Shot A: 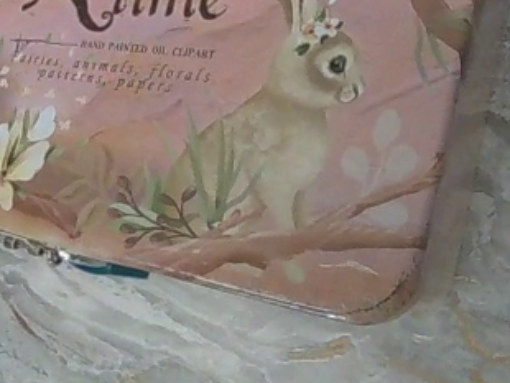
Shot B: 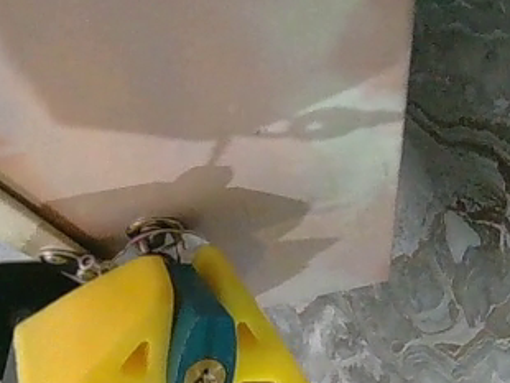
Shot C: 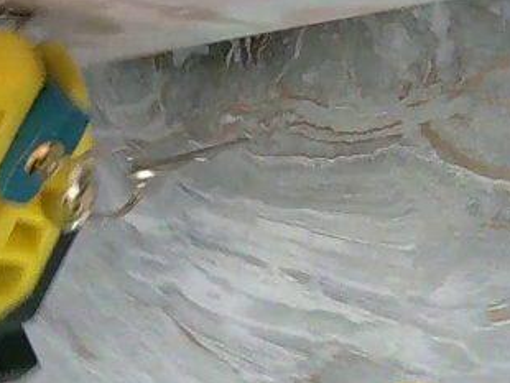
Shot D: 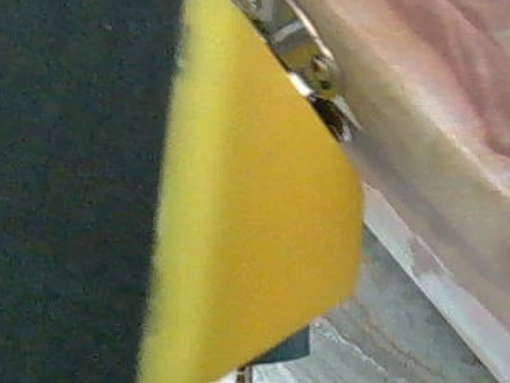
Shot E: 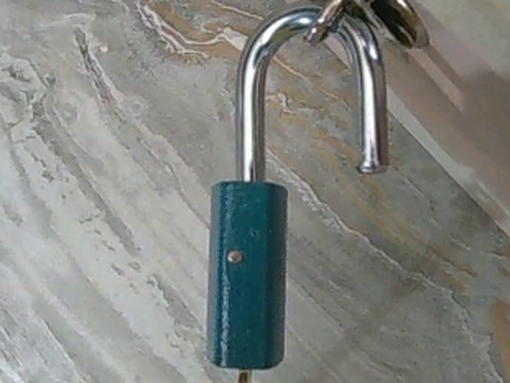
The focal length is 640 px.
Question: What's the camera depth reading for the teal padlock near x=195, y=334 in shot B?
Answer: 110 mm

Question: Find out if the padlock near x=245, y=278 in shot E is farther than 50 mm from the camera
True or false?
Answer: true

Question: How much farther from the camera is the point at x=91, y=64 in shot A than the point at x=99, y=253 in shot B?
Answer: 39 mm

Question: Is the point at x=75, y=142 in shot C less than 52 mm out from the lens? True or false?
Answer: false

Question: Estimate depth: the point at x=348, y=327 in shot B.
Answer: 369 mm

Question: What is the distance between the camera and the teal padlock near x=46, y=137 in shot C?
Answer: 124 mm

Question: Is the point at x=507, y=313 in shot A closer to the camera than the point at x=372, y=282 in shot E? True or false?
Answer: false

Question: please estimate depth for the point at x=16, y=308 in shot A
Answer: 288 mm

